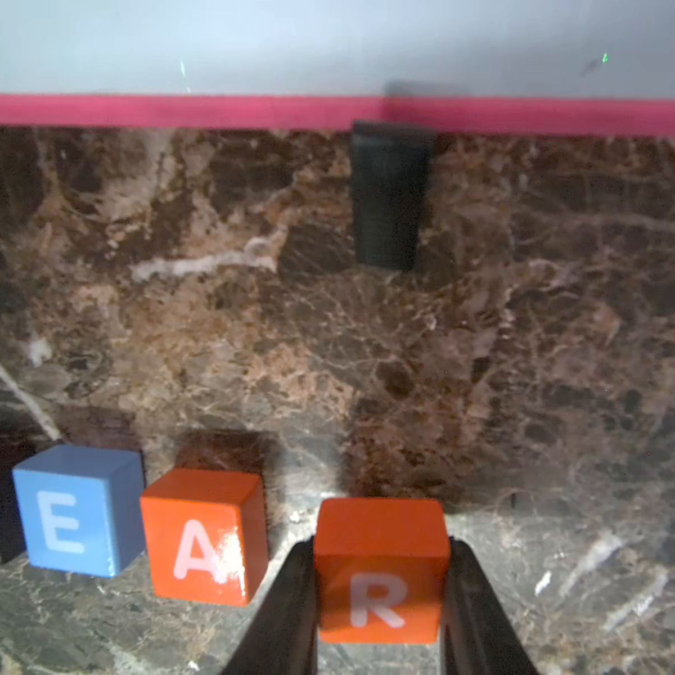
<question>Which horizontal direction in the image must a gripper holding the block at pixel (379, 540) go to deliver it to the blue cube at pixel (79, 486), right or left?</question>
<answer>left</answer>
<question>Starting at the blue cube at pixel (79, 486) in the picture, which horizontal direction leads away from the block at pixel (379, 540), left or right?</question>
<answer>left</answer>
